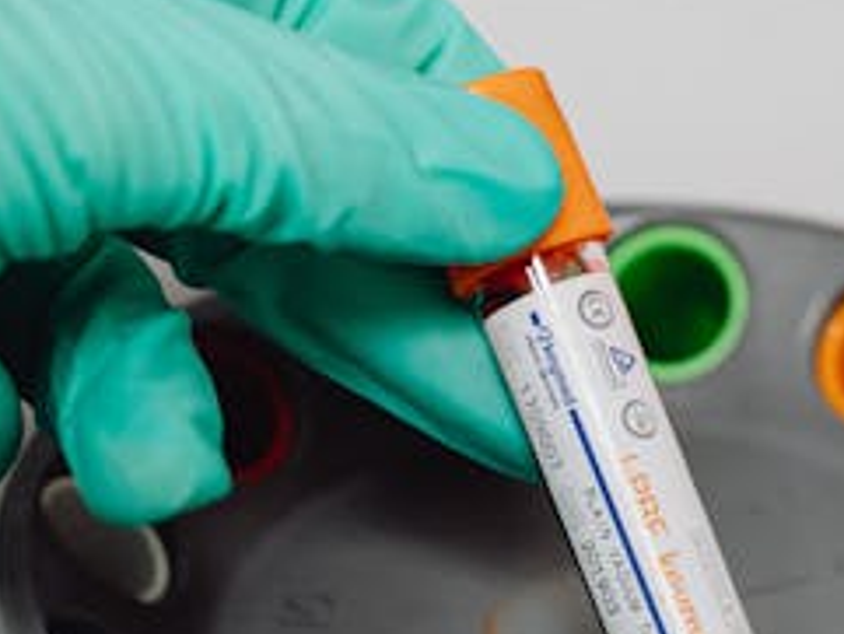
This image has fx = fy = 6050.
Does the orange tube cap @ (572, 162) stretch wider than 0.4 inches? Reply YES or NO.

YES

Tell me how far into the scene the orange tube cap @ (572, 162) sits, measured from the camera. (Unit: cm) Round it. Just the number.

77

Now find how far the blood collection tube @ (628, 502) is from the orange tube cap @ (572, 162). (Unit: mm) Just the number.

47

